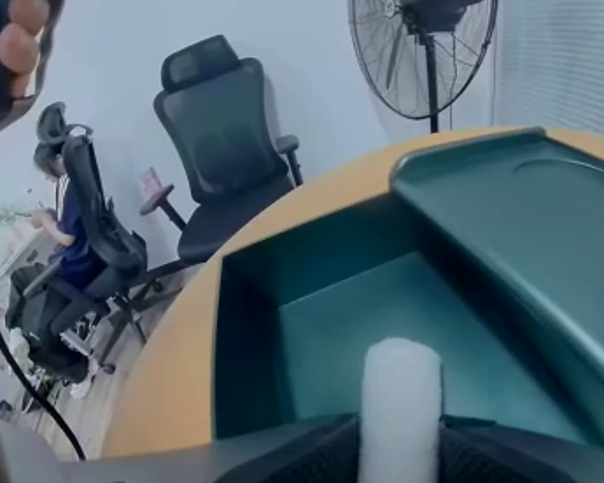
Can you tell how far pixel (540, 370) is from the camera? Report lengths in centimeters.
Answer:
8.2cm
How far back from the lens is pixel (249, 371)? Report lengths in centimeters.
Answer:
12.6cm
Depth estimate for pixel (499, 84), please. Report lengths in centimeters.
Answer:
91.3cm
Camera-to-pixel (209, 352) range? Report lengths in centimeters.
Answer:
18.7cm
Given 20cm, is pixel (596, 200) nearer the camera than that?
Answer:
yes
